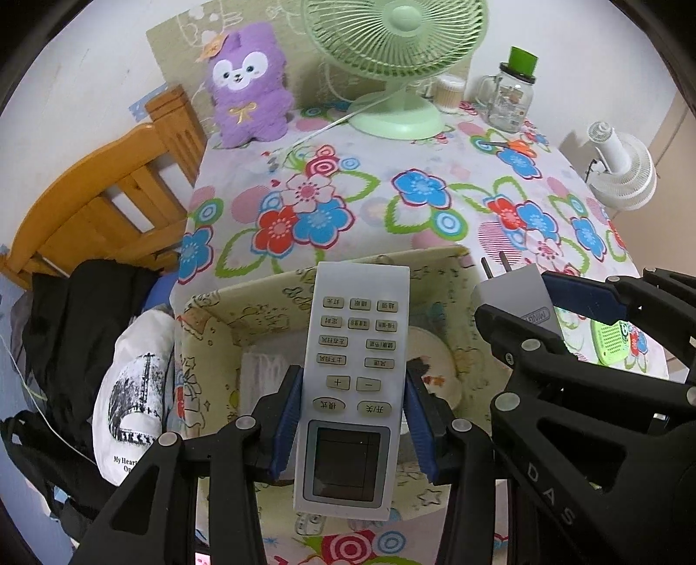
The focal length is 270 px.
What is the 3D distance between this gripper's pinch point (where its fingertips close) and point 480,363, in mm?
91

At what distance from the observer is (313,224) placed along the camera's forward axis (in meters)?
0.300

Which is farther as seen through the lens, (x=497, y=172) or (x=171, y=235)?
(x=171, y=235)

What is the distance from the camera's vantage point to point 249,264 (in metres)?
0.284

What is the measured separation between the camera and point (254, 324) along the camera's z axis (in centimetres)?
19.8

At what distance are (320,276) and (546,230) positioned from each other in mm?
343

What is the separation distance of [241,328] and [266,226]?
0.154 m

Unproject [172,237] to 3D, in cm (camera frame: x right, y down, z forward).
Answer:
(-47.8, -17.8, 58.5)

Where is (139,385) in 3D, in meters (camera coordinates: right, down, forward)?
(-0.371, 0.144, 0.344)

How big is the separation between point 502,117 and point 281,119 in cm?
41.1

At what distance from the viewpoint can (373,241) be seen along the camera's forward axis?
28.7 centimetres

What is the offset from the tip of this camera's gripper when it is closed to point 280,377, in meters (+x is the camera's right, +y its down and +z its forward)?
(-0.051, 0.020, 0.056)

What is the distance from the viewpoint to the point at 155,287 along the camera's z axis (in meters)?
0.611

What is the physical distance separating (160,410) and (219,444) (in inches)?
17.16

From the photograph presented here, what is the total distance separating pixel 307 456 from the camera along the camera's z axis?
101 mm

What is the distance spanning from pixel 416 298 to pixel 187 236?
30.5cm

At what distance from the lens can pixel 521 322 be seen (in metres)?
0.092

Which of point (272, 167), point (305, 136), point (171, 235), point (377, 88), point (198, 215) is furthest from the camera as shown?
point (171, 235)

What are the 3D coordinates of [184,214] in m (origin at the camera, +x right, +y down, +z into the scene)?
(-0.414, -0.222, 0.547)

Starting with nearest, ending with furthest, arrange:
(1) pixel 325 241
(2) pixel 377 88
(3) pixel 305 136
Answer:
1. (1) pixel 325 241
2. (3) pixel 305 136
3. (2) pixel 377 88

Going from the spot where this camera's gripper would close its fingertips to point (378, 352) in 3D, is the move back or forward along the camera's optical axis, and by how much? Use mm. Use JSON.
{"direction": "back", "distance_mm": 19}

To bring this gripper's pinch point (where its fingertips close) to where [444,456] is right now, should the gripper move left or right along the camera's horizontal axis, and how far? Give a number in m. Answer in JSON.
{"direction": "right", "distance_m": 0.028}

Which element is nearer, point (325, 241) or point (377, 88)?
point (325, 241)

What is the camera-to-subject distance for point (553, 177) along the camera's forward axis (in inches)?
13.24

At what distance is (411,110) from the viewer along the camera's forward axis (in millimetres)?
367

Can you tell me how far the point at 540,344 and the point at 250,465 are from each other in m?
0.100

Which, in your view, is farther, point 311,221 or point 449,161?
point 449,161
